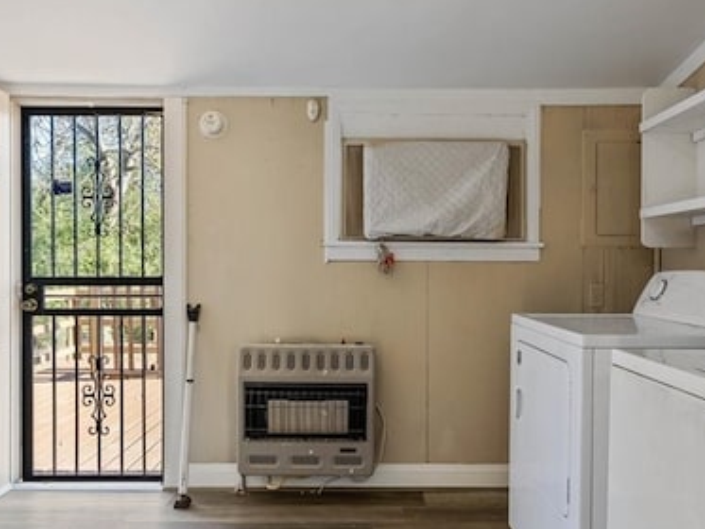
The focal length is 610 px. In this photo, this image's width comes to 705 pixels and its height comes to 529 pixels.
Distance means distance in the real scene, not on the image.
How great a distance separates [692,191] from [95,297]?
2.82 meters

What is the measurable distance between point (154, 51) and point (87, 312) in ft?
4.32

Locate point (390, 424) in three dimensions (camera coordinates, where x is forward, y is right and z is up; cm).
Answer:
(293, 19, -78)

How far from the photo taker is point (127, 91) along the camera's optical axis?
2.97 metres

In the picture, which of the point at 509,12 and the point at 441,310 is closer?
the point at 509,12

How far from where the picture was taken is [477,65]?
8.98ft

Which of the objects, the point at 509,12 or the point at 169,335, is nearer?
the point at 509,12

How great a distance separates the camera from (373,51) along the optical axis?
266 cm

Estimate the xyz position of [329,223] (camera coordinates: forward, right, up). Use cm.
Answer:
(295, -11, 19)

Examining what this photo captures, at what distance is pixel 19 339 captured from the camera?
3038 millimetres

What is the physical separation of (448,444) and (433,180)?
4.21ft

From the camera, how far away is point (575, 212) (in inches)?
116

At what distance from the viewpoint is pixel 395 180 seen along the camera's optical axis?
9.35ft

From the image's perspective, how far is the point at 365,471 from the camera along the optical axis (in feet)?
9.07

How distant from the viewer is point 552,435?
1.93 m

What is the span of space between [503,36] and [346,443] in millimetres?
1906

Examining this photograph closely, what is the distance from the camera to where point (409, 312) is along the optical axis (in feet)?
9.66

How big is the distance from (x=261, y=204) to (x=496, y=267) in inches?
46.5

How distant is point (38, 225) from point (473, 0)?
2.31 meters

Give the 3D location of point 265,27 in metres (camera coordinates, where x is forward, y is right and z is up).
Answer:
(2.53, -0.35, 0.96)

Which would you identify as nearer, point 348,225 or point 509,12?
point 509,12
